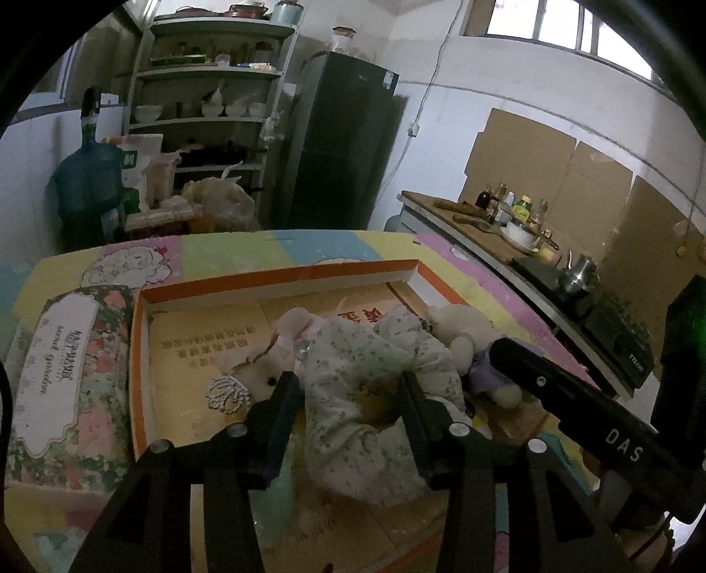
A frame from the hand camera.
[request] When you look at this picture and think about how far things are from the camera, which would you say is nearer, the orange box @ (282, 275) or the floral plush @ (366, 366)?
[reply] The floral plush
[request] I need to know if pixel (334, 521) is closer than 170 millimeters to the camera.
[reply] Yes
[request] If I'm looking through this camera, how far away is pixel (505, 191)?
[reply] Approx. 1156 millimeters
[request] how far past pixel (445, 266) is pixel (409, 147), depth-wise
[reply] Approx. 1258 millimeters
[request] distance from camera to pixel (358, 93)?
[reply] Approx. 1332 millimeters
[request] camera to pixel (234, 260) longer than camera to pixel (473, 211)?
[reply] No
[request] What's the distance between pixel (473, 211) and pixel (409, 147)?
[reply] Approx. 905 millimeters
